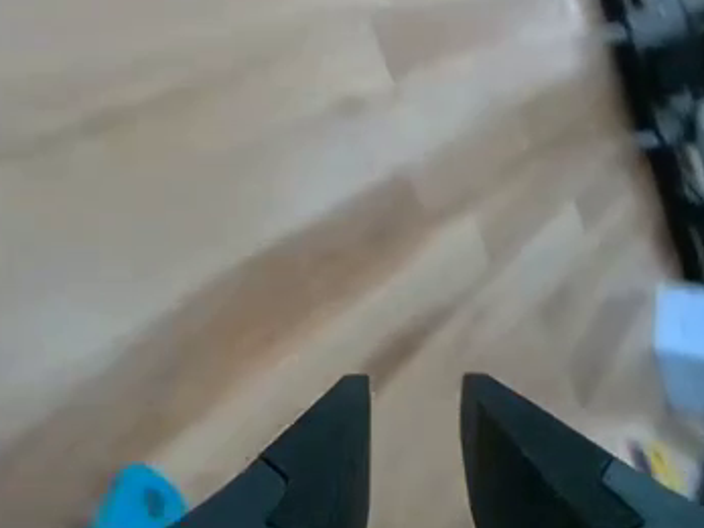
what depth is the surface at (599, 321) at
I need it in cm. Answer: Roughly 51.8 centimetres.
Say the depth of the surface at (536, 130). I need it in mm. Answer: Roughly 490 millimetres.
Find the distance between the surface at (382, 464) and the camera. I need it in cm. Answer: Roughly 31.1 centimetres.
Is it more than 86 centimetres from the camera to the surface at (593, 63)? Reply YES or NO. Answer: NO.
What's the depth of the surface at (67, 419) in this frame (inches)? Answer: Roughly 8.2 inches.
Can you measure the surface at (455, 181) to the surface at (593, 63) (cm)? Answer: Roughly 28.4 centimetres.
